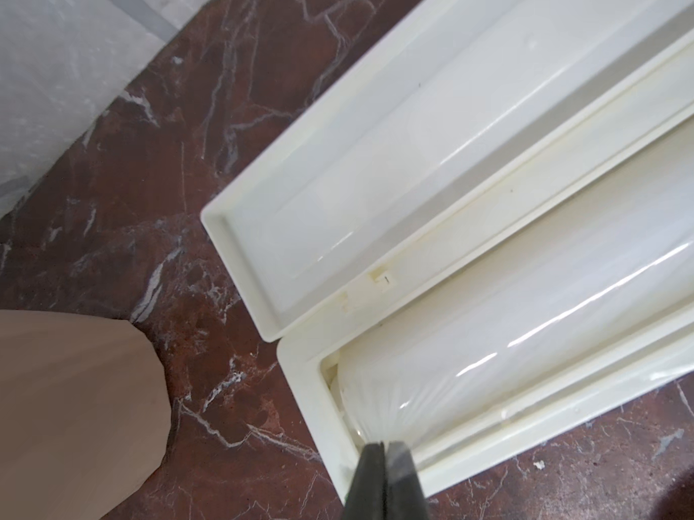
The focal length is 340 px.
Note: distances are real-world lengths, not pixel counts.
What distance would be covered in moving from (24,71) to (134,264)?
18.0 centimetres

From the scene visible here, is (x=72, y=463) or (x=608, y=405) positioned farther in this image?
(x=72, y=463)

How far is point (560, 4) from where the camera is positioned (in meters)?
0.125

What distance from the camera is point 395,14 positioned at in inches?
9.41

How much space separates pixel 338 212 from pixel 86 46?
326mm

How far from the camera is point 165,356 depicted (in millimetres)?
325

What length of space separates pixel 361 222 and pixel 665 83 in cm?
12.5

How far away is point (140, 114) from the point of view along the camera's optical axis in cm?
35.0

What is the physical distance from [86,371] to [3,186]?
0.958ft

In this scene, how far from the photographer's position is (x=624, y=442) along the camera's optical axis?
0.169 metres

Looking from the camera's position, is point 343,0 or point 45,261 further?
point 45,261

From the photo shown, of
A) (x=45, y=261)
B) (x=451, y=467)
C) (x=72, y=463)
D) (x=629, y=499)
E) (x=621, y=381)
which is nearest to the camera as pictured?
(x=621, y=381)

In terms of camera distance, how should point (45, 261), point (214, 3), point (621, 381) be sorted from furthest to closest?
point (45, 261) → point (214, 3) → point (621, 381)

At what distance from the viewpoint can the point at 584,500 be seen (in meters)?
0.177

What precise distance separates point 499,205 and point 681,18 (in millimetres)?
84

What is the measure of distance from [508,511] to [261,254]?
0.672ft

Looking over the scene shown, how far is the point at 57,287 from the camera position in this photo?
0.398 m

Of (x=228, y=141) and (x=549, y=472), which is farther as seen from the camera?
(x=228, y=141)

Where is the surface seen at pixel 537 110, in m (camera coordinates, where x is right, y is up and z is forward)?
(0.076, 0.056, 0.129)

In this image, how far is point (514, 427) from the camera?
0.130 meters

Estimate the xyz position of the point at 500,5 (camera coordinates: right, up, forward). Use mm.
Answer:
(62, 96, 133)

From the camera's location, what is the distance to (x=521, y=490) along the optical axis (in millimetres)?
191

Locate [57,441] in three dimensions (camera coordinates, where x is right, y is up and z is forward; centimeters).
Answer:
(-17.8, -10.7, 23.3)
